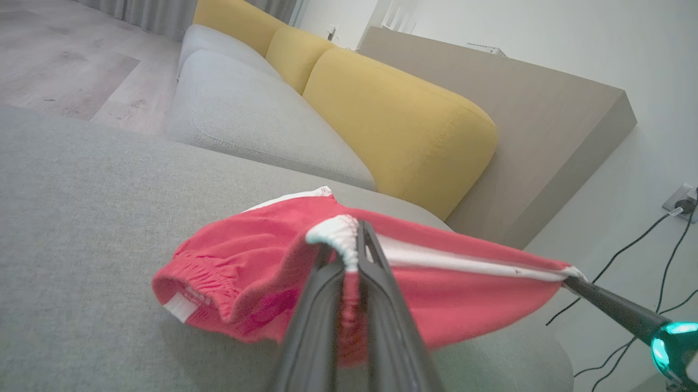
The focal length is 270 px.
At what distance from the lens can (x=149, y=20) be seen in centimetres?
261.0

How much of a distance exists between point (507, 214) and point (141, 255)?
952mm

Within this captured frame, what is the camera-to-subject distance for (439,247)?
128 millimetres

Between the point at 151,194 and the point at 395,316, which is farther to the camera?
the point at 151,194

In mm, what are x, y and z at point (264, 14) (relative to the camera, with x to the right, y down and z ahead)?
(-768, -1749, 2353)

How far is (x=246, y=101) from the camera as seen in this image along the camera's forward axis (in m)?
0.77

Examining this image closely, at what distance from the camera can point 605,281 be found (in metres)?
0.83

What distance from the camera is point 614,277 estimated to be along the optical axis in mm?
819

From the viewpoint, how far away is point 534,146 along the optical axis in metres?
0.83

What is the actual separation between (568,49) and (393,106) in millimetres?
777

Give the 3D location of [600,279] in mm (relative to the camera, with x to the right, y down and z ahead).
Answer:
(827, 237, 845)

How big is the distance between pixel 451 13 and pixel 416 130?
3.988 ft

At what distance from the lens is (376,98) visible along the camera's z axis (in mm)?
1015

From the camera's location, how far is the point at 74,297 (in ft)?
0.54

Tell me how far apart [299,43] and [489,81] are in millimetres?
1329

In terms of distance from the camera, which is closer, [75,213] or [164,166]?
[75,213]

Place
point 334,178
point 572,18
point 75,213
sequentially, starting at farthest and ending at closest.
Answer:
point 572,18
point 334,178
point 75,213

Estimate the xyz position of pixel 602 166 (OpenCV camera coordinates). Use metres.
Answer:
(0.865, -0.143, 0.878)

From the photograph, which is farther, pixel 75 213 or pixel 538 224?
pixel 538 224

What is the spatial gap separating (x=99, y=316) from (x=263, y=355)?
0.11m

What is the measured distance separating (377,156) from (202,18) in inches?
91.62

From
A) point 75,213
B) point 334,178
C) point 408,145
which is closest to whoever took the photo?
point 75,213

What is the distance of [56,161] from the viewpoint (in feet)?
0.80
